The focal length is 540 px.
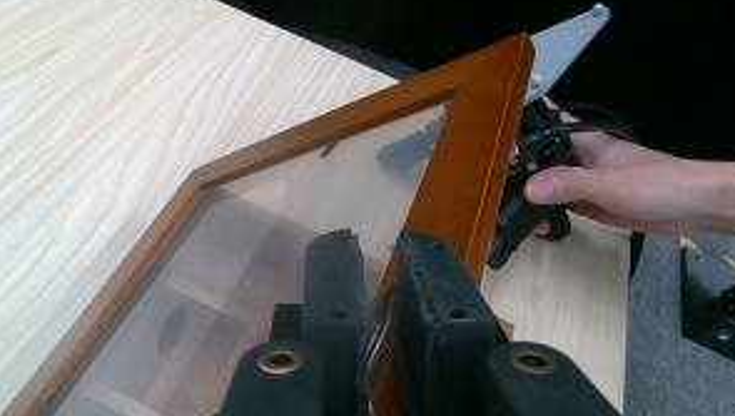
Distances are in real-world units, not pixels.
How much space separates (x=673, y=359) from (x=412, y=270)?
1.57 metres

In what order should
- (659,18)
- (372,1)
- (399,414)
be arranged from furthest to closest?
(372,1), (659,18), (399,414)

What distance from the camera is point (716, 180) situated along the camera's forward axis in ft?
1.19

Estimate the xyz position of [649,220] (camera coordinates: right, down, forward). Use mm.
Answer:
(183, 9, 369)

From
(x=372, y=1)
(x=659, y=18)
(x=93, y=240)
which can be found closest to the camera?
(x=93, y=240)

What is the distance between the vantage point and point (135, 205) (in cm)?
35.5

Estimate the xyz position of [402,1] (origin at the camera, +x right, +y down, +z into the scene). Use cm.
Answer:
(5.7, -35.1, 95.2)

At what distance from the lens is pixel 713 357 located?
1.46 m

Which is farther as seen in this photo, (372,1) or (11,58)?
(372,1)

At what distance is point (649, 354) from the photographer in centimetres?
139.4

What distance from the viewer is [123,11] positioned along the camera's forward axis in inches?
18.90

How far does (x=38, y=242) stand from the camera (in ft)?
1.04

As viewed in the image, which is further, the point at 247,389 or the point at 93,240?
the point at 93,240

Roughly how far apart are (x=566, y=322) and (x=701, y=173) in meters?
0.13

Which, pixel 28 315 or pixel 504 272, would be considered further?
pixel 504 272

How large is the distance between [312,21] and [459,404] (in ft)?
3.52

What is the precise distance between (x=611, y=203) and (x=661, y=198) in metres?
0.03

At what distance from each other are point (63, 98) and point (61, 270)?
155 millimetres

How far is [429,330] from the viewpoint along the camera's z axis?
0.08 meters

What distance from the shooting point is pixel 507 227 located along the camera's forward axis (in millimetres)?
345

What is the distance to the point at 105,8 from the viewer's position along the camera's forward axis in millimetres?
475

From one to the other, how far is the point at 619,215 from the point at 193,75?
34.2cm

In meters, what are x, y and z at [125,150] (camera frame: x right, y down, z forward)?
(-0.176, -0.042, 0.382)
